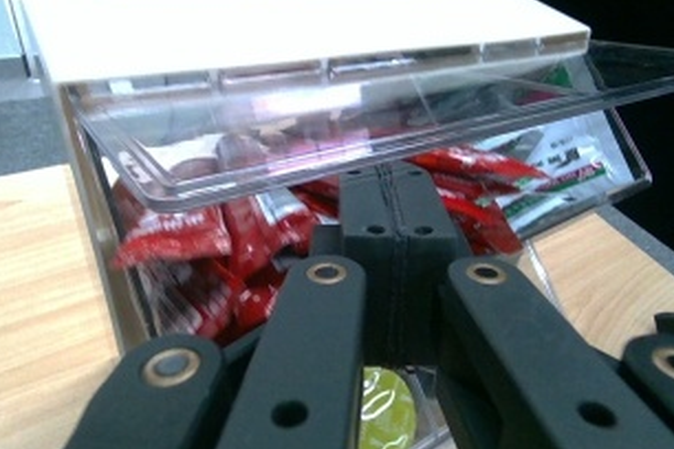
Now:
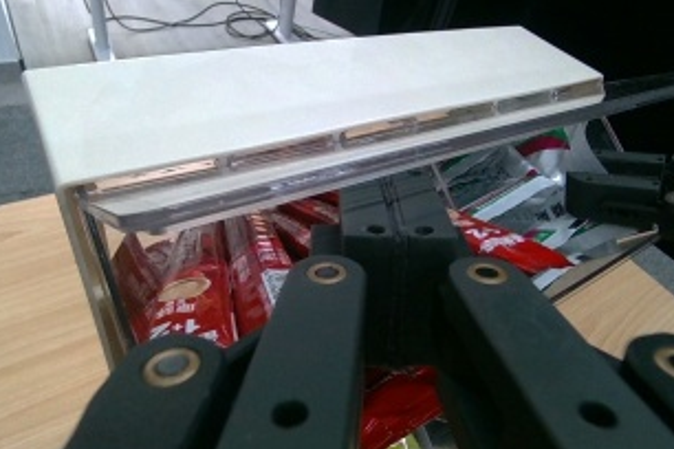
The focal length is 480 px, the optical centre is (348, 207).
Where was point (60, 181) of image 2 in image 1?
[53, 80]
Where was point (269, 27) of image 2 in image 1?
hidden
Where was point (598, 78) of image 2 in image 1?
[584, 31]
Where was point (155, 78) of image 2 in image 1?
[149, 6]
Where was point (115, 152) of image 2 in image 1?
[109, 60]
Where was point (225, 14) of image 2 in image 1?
hidden
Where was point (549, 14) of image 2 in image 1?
hidden
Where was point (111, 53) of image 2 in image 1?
hidden
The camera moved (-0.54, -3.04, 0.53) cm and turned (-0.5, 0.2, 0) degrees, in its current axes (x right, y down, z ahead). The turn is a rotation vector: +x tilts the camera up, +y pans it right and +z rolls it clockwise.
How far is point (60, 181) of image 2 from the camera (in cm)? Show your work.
In image 1: (53, 80)
Lens distortion: small
Without the rotation = (53, 80) rotated by (0.5, -0.2, 0) degrees = (50, 75)
Disparity in y = 75 - 181 = -106 px
Pixels from centre = 75 - 207 = -132 px
Depth = (focal length * move down - pixels from centre * move ahead) / disparity = (480 * (-3.04) - (-132) * 0.53) / (-106) = (-1459.2 - (-69.96)) / (-106) = -1389.24 / (-106) = 13.1 cm
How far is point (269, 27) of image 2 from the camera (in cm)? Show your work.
In image 1: hidden, so can't triangulate
Depth: about 217.3 cm
